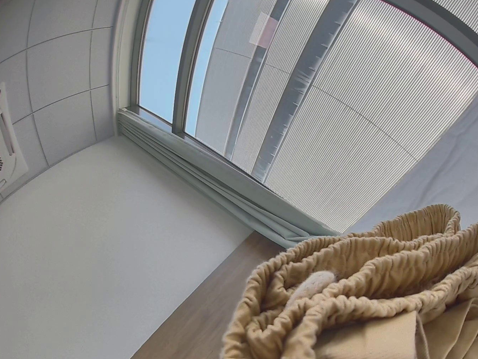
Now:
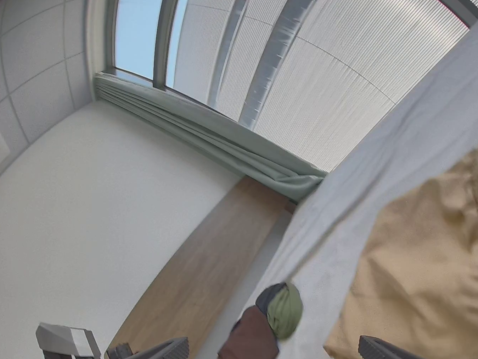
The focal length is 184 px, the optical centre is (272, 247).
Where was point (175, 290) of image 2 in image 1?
[174, 347]
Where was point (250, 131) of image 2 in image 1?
[261, 184]
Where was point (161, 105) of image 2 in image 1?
[177, 152]
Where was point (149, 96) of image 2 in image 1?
[167, 141]
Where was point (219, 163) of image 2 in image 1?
[230, 215]
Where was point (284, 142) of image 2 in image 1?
[296, 200]
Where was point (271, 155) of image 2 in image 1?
[283, 213]
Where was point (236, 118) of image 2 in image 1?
[250, 169]
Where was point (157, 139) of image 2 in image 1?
[171, 185]
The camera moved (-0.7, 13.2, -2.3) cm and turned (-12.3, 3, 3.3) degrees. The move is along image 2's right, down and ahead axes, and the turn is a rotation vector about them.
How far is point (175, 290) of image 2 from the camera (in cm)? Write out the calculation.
Match in image 1: (174, 347)
Lens distortion: too large to triangulate
Depth ≈ 87.7 cm
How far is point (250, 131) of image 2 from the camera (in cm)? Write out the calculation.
Match in image 1: (261, 184)
Lens distortion: too large to triangulate
Depth ≈ 106.7 cm
